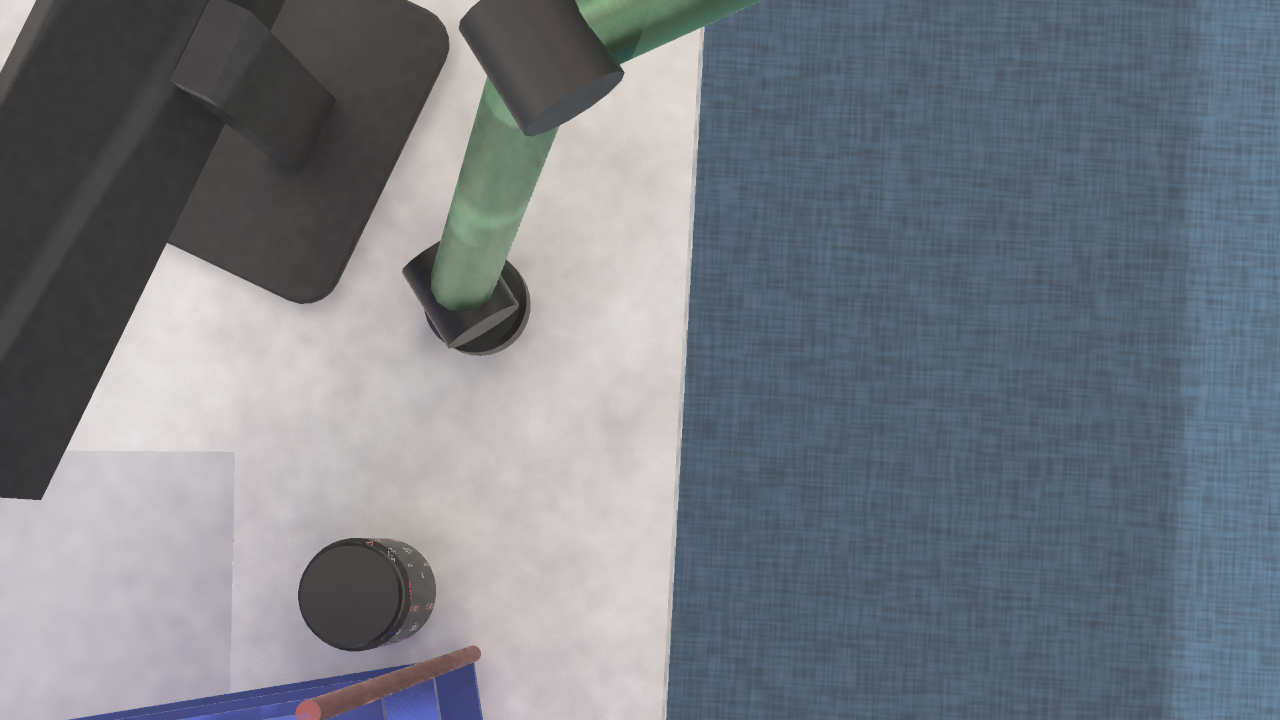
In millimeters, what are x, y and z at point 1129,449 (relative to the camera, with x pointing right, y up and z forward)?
(471, -86, 2312)

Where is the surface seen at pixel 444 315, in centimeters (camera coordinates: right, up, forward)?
(-12.2, 2.8, 150.1)

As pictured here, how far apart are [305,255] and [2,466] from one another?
303mm

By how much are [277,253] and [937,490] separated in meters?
0.89

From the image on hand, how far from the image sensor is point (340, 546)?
1484 mm

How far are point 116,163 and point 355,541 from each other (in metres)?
0.29

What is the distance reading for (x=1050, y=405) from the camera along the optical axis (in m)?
2.32

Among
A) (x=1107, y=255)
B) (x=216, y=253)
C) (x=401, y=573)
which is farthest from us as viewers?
(x=1107, y=255)

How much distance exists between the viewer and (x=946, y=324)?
233.1 cm

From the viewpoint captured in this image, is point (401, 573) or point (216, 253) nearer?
point (401, 573)

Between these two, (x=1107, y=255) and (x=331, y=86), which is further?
(x=1107, y=255)

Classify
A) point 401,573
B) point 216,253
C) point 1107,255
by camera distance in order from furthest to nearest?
point 1107,255, point 216,253, point 401,573

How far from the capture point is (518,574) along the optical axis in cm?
161.4

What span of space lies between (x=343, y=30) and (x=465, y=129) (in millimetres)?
107

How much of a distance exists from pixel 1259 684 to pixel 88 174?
4.541ft

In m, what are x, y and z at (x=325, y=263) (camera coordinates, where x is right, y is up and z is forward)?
(-0.213, 0.065, 1.627)

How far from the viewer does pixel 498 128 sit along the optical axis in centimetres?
113.7

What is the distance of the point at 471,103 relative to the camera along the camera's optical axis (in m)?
1.64

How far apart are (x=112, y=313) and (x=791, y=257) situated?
3.277 feet

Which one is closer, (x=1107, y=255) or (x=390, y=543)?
(x=390, y=543)

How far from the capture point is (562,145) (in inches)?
64.37

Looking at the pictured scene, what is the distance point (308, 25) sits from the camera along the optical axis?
1.64m

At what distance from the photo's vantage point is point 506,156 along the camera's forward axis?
3.837ft
